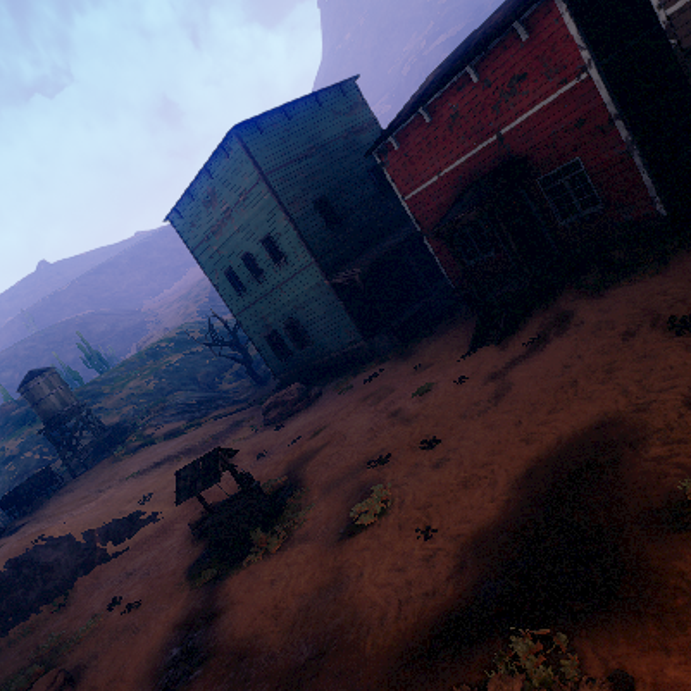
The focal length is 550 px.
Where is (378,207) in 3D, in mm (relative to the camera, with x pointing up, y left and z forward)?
(6325, -1412, 26784)

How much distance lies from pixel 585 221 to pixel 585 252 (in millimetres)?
1041

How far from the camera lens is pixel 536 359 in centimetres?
1374

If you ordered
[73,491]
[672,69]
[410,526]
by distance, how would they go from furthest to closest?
[73,491] → [672,69] → [410,526]

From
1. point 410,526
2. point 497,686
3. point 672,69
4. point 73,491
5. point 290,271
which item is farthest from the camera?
point 73,491

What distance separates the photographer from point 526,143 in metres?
16.7

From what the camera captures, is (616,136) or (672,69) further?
(672,69)

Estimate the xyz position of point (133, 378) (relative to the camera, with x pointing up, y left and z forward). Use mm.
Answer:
(-3081, 19654, 49335)

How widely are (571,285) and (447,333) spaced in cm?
532

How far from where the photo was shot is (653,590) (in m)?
5.95

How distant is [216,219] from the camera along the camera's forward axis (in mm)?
26500

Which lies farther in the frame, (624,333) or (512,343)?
(512,343)

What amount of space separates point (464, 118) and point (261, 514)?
13.1 metres

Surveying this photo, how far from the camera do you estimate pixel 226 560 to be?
13227 mm

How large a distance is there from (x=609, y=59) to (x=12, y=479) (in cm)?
4457

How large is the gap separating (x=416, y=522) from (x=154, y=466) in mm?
19809

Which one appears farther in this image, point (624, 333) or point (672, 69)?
point (672, 69)

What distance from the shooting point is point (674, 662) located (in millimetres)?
5080

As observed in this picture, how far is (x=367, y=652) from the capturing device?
7286 mm

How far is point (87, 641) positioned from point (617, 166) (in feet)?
61.0

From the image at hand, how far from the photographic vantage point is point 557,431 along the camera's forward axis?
398 inches

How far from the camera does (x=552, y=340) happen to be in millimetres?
14189

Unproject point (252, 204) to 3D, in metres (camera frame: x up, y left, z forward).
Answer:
(6.04, 4.13, 24.39)
